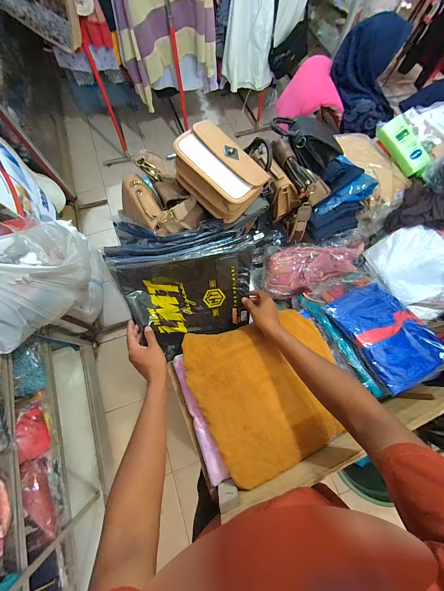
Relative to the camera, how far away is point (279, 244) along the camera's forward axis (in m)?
0.75

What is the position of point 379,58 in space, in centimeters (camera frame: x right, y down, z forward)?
(72.1, -108.9, 104.0)

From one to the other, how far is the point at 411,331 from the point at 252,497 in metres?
0.58

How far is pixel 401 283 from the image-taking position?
744mm

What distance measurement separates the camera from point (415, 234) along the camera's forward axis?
731 millimetres

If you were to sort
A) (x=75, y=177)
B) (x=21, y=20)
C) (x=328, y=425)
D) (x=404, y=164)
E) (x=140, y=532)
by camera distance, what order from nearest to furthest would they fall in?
(x=140, y=532)
(x=328, y=425)
(x=404, y=164)
(x=21, y=20)
(x=75, y=177)

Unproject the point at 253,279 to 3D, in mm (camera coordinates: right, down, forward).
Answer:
(116, -58, 829)

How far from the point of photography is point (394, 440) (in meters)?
0.34

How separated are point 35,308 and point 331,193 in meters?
1.00

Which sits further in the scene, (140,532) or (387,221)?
(387,221)

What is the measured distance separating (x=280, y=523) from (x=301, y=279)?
0.63 m

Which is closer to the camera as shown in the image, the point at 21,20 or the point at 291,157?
the point at 291,157

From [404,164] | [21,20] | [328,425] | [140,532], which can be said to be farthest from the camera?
[21,20]

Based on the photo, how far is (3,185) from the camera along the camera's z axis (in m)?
0.90

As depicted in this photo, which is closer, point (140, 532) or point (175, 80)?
point (140, 532)

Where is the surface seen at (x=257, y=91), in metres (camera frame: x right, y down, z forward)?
(0.267, -1.549, 1.723)

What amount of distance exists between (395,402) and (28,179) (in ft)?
5.64

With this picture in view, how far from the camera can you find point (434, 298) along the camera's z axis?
70.2 centimetres

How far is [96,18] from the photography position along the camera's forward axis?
1.19 meters

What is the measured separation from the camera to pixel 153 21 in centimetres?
120.9

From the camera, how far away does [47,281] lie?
74.1 centimetres

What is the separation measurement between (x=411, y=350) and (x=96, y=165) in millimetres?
2350

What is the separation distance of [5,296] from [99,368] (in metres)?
0.76
